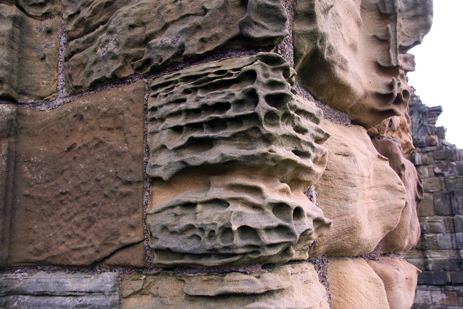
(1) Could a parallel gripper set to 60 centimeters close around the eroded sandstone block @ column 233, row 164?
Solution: yes
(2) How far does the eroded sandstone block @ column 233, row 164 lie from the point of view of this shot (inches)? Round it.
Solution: 36 inches
